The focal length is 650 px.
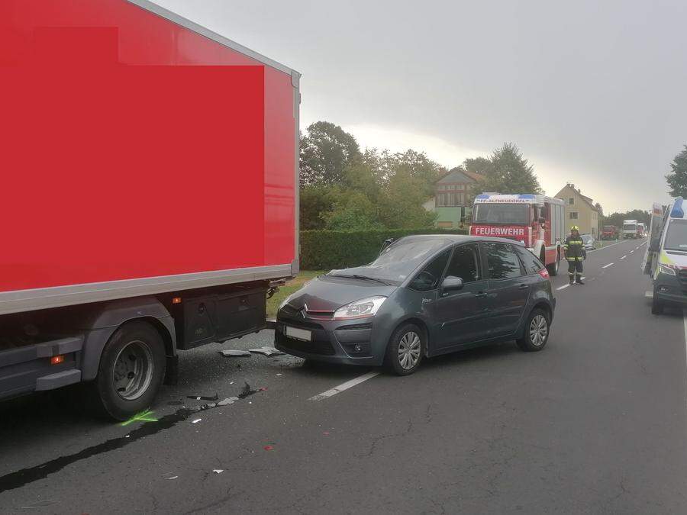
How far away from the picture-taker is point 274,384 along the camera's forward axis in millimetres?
6989

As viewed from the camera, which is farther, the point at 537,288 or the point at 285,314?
the point at 537,288

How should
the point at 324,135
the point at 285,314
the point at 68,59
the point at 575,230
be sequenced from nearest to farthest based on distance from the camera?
the point at 68,59 < the point at 285,314 < the point at 575,230 < the point at 324,135

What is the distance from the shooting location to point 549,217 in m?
22.8

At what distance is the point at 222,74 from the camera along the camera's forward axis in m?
6.32

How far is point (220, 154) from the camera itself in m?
6.35

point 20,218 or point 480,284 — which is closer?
point 20,218

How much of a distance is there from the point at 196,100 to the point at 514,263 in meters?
4.95

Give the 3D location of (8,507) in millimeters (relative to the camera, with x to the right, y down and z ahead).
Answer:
(-1967, 1469, 3853)

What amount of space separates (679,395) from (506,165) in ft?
212

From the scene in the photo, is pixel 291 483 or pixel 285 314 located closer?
pixel 291 483

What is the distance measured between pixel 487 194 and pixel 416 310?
52.2ft

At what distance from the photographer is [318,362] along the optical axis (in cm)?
792

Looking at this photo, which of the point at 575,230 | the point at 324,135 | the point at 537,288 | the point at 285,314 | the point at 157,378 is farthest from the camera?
the point at 324,135

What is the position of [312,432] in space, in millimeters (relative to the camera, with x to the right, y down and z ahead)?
(-253, 1436, 5332)

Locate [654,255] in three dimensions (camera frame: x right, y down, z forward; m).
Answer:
(7.70, -0.06, 15.86)

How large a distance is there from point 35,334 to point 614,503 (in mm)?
4179

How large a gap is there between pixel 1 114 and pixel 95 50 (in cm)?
98

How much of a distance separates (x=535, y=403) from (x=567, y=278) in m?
18.6

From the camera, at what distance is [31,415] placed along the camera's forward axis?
5745 mm

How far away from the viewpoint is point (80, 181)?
4.87 metres

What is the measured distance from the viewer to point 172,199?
18.9 feet

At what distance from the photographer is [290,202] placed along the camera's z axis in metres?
7.54
